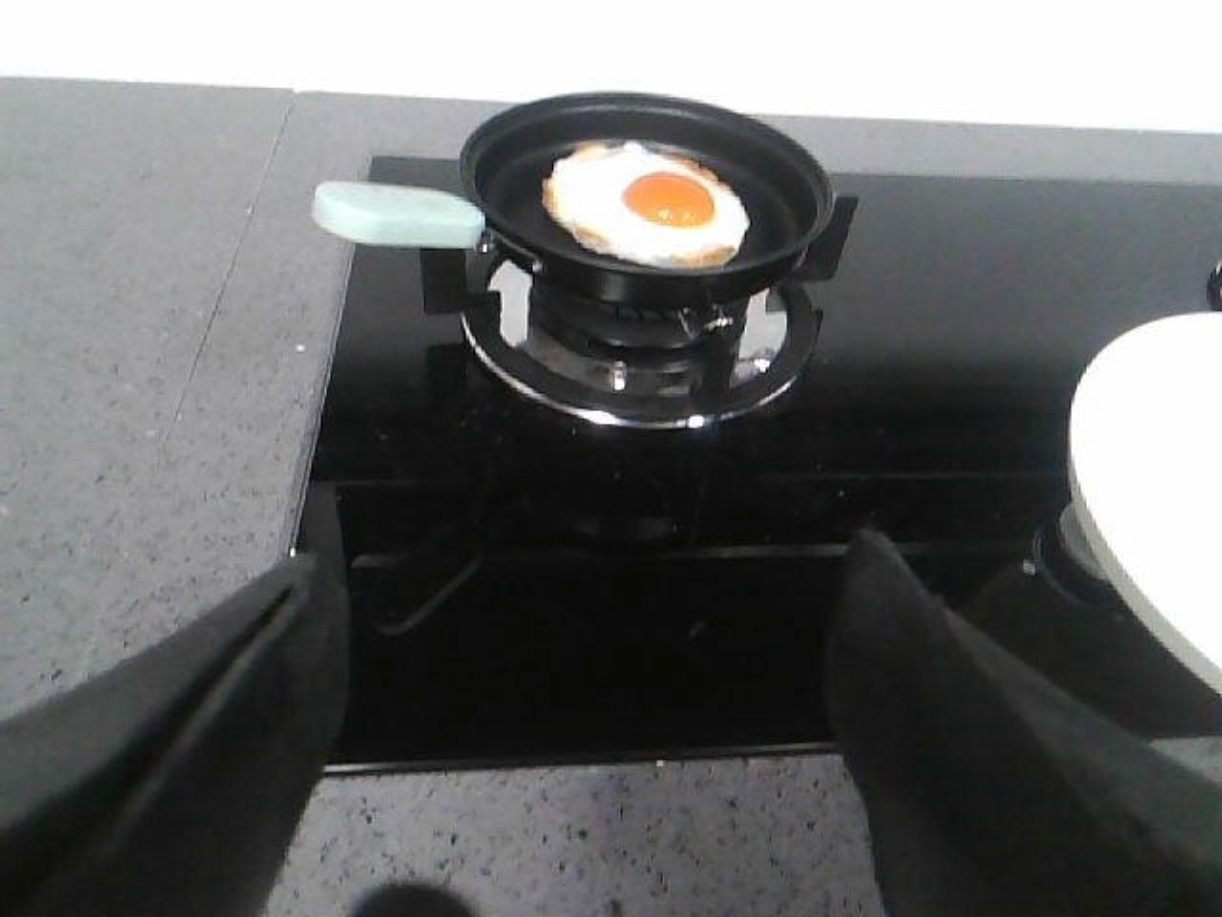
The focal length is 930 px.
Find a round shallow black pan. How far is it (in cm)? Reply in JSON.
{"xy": [646, 193], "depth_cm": 42.4}
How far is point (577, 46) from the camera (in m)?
0.659
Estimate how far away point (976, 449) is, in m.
0.424
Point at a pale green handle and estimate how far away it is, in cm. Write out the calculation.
Position in the image: (392, 213)
Edges: (311, 209), (484, 224)
Apparent span = sqrt((484 - 311)^2 + (224 - 209)^2) = 174 px
Physical span: about 6.3 cm
Distance from the camera = focal length * physical span / apparent span = 930 * 6.3 / 174 = 33.7 cm
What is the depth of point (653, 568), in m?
0.356
